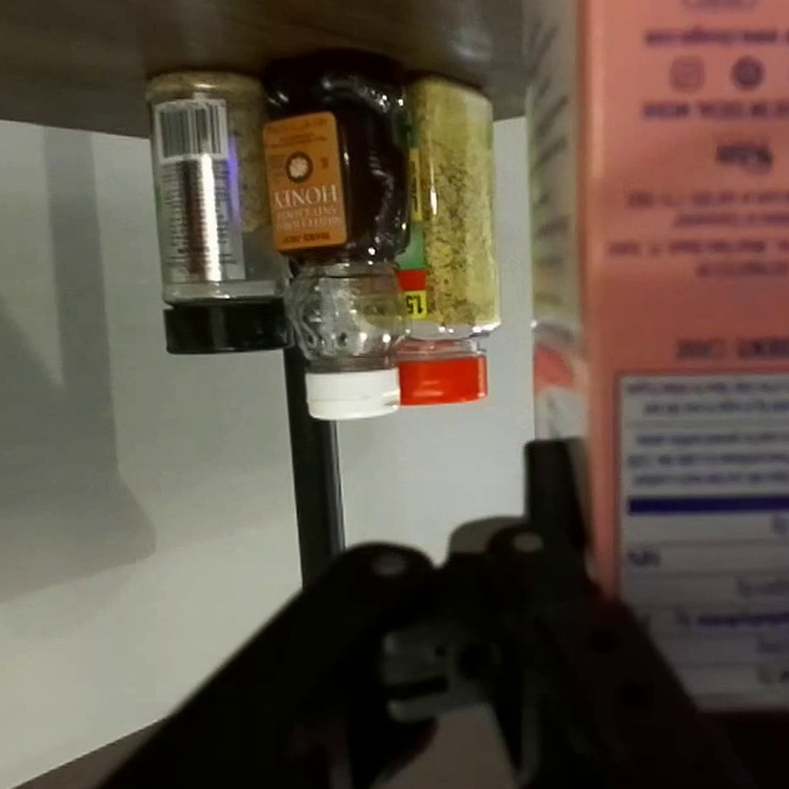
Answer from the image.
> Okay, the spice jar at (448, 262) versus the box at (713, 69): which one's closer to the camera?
The box, I think.
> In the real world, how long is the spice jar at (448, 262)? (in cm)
My estimate is 14.4 cm.
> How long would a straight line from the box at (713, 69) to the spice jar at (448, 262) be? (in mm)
It comes to 310 mm.
